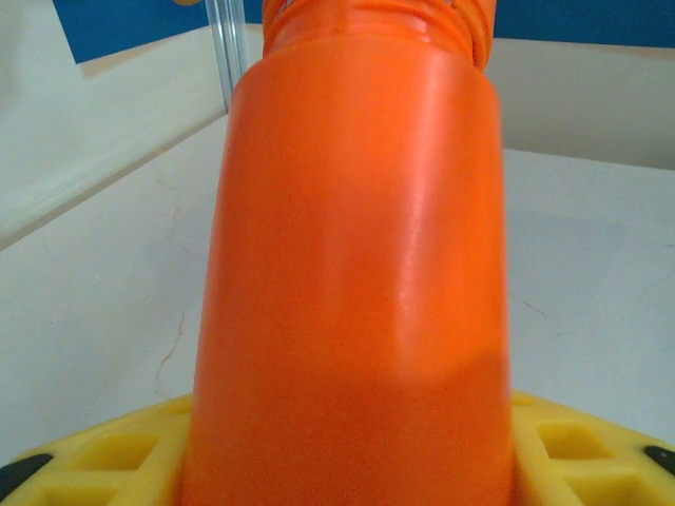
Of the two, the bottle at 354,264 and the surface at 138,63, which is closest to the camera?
bottle at 354,264

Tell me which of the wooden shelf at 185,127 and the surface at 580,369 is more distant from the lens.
not found

